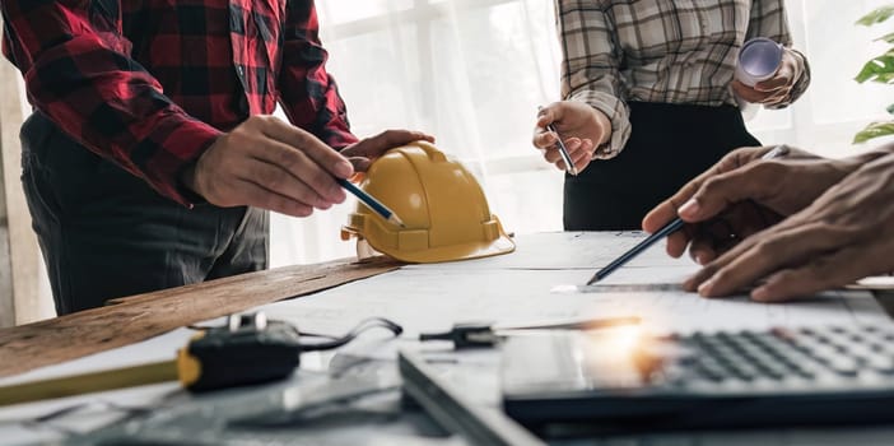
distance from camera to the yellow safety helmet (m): 1.4
